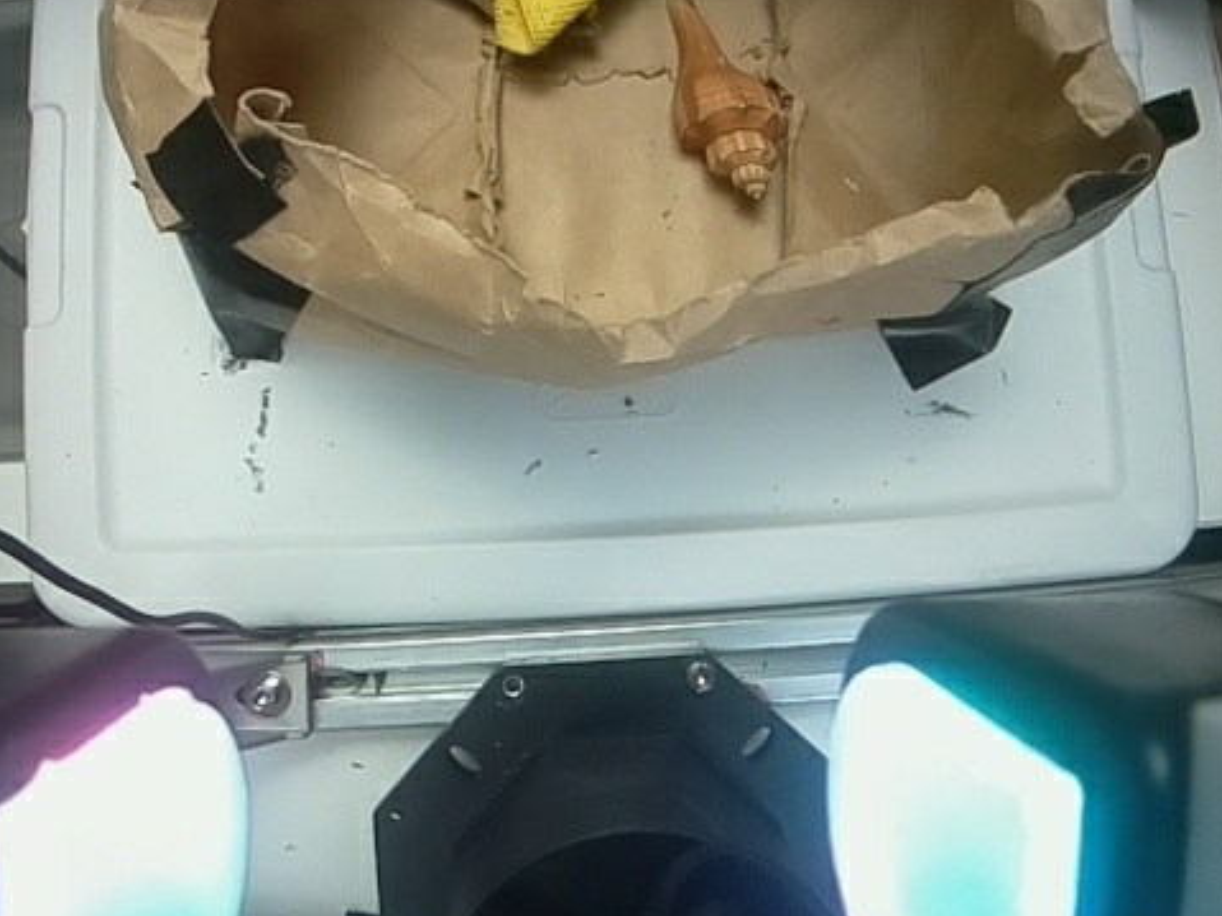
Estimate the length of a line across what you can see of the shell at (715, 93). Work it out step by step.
Actual span ≈ 2.8 cm
Endpoints: (676, 128), (741, 71)
Apparent span = √((741 − 676)² + (128 − 71)²) = 86 px
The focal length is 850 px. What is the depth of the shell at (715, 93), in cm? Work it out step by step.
Depth = focal length × actual span ÷ apparent span = 850 × 2.8 ÷ 86 = 27.7 cm
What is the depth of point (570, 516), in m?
0.286
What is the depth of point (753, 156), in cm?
27.6
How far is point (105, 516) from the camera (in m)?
0.295
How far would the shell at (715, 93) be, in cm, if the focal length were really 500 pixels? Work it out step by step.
Depth = focal length × actual span ÷ apparent span = 500 × 2.8 ÷ 86 = 16.3 cm
